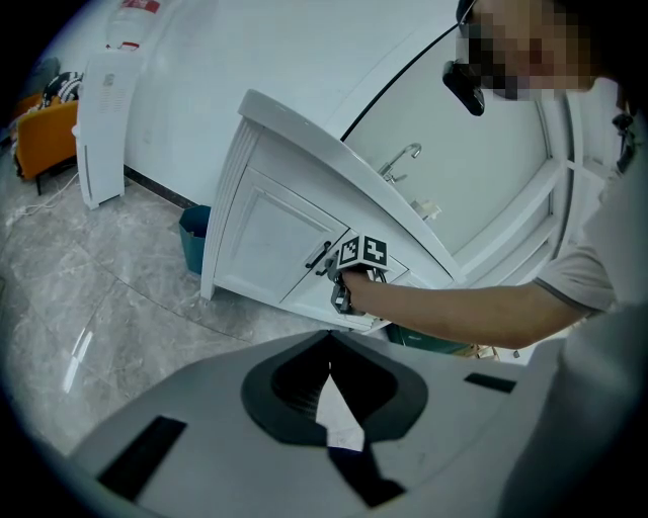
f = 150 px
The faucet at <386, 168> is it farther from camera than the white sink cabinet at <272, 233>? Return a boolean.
true
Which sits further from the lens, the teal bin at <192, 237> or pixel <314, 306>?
pixel <314, 306>
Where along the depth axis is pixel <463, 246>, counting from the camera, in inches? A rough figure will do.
about 51 inches
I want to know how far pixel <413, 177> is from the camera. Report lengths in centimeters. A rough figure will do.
about 86 centimeters
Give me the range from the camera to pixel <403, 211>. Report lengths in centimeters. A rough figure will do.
about 35 centimeters
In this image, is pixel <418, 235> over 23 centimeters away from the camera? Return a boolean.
true
